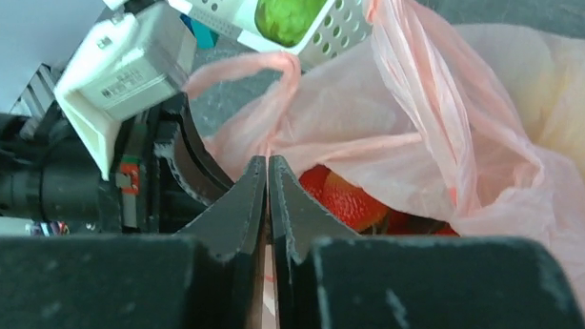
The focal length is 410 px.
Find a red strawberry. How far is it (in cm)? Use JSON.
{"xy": [350, 204], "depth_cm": 22.8}
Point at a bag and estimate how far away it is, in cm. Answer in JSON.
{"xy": [446, 118], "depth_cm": 17.0}
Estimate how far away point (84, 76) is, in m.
0.159
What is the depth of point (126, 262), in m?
0.033
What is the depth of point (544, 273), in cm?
3.2
